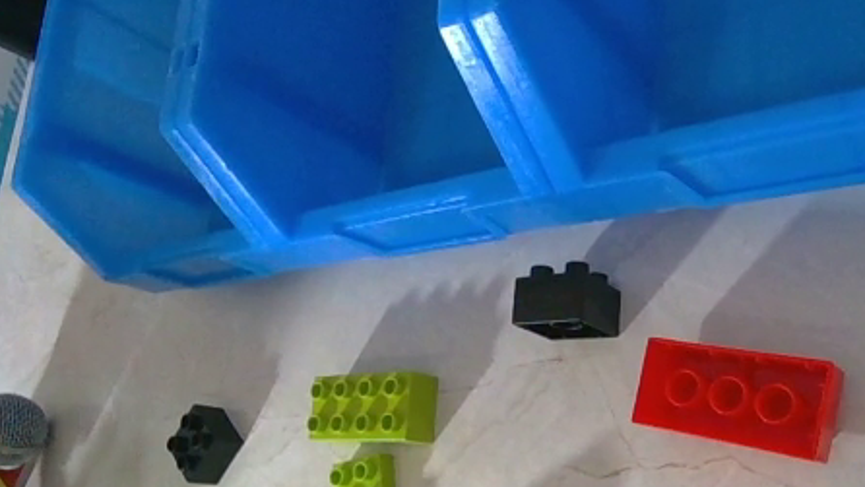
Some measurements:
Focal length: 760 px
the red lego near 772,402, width I'd estimate 3.0cm.
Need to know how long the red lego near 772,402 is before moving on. About 6.5cm, I think.
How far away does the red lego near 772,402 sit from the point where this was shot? Looks like 24.6cm.
